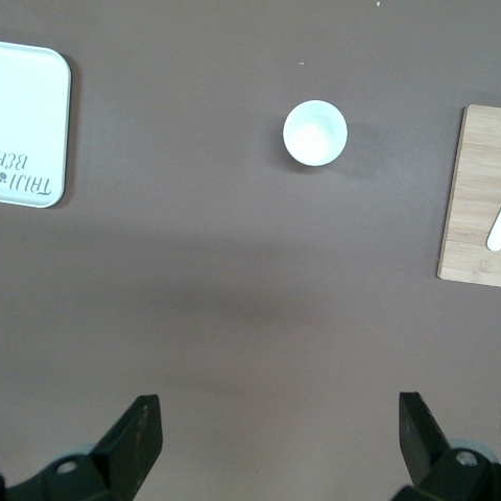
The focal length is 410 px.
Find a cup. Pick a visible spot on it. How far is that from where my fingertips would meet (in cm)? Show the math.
Where the fingertips would meet: at (279, 399), depth ≈ 16.4 cm
Cup: at (314, 129), depth ≈ 52.1 cm
Forward = object depth - fingertip depth = 52.1 - 16.4 = 35.7 cm
Right of the fingertips ≈ 2.2 cm
Down from the fingertips ≈ -21.7 cm
Distance = sqrt(forward^2 + right^2 + down^2) = sqrt(35.7^2 + 2.2^2 + (-21.7)^2) = 41.8 cm
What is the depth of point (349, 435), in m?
0.613
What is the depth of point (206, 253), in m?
0.589
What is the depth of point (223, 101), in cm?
56.2
